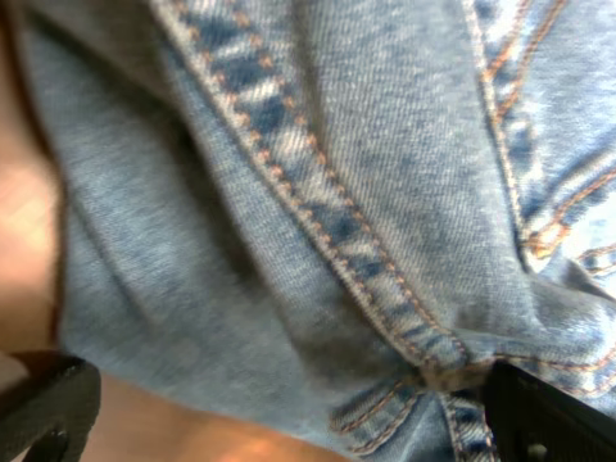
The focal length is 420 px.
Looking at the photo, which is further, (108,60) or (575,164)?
(575,164)

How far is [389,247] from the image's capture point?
95 mm

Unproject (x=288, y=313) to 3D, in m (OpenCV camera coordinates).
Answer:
(-0.005, 0.019, 0.097)

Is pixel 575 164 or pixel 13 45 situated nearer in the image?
pixel 13 45

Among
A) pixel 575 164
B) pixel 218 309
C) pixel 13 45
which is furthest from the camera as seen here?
pixel 575 164

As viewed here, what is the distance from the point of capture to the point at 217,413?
0.115m

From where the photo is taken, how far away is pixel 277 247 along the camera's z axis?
0.091 meters

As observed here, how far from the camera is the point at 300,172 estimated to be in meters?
0.087

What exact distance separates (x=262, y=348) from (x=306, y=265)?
25 millimetres

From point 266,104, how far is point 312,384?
0.069m

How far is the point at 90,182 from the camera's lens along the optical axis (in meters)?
0.082

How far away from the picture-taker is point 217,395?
10.5cm

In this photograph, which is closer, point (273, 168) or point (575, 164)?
point (273, 168)

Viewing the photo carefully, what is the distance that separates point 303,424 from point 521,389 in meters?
0.056

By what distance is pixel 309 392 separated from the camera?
0.107m

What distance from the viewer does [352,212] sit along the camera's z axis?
0.299 ft

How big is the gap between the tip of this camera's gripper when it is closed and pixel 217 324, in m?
0.021

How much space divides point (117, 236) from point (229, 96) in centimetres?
3.7

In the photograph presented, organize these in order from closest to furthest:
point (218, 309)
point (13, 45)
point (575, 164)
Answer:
point (13, 45) < point (218, 309) < point (575, 164)

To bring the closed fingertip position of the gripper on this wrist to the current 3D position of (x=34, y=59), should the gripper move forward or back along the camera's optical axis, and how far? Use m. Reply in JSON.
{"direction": "back", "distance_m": 0.020}

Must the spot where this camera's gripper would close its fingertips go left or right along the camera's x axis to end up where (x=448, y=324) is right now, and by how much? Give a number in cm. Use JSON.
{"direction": "right", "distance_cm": 3.8}

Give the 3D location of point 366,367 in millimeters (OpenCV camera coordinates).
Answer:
(14, 34, 104)

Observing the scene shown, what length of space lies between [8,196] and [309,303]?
0.065 meters

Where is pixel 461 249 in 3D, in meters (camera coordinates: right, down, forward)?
(0.035, 0.004, 0.097)

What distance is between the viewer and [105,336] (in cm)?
9.1

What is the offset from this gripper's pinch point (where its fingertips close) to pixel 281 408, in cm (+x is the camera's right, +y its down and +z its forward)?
(-0.2, 1.3, 1.5)

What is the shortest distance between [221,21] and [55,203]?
0.160 ft
